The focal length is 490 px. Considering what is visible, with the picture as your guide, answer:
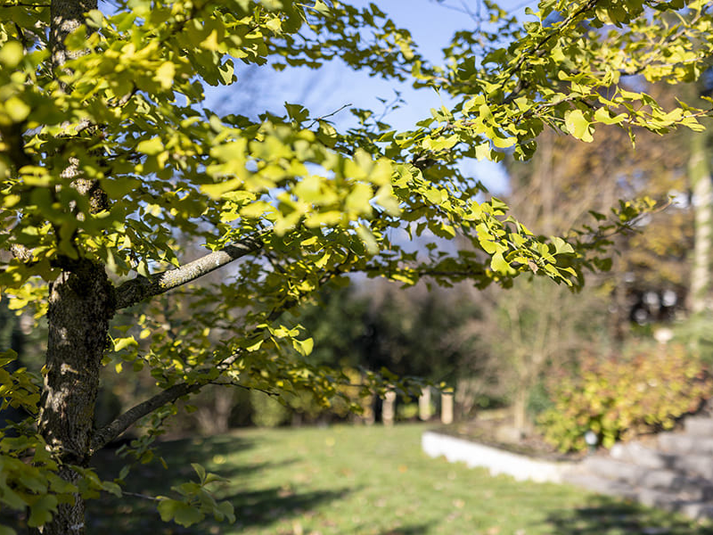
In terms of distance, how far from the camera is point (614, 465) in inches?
243

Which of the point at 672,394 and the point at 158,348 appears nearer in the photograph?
the point at 158,348

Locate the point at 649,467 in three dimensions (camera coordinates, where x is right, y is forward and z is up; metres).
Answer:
(3.68, 6.06, -2.51)

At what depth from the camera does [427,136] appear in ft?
4.56

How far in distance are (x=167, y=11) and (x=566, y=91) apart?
87.8 inches

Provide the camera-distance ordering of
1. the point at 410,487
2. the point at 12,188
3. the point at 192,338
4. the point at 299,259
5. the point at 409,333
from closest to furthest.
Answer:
the point at 12,188 → the point at 299,259 → the point at 192,338 → the point at 410,487 → the point at 409,333

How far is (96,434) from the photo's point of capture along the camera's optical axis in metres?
1.65

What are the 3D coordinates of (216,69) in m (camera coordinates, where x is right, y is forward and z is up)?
(-0.35, 1.25, 0.50)

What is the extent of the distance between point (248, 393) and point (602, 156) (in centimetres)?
1224

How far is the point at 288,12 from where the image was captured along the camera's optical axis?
115 centimetres

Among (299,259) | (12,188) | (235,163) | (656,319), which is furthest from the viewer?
(656,319)

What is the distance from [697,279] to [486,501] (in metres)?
13.9

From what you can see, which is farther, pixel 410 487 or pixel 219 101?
pixel 219 101

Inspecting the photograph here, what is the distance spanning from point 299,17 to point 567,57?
813 mm

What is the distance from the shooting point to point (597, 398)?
6.98 m

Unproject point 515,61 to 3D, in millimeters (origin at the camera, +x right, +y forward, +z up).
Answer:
(490, 1497, 632)

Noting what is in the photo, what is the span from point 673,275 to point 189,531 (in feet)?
54.0

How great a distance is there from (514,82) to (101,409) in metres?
10.2

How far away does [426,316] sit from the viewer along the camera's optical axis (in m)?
15.9

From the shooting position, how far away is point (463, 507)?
17.5ft

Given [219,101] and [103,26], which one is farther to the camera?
[219,101]

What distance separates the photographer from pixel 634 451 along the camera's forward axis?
252 inches

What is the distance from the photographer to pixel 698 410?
7.04 m
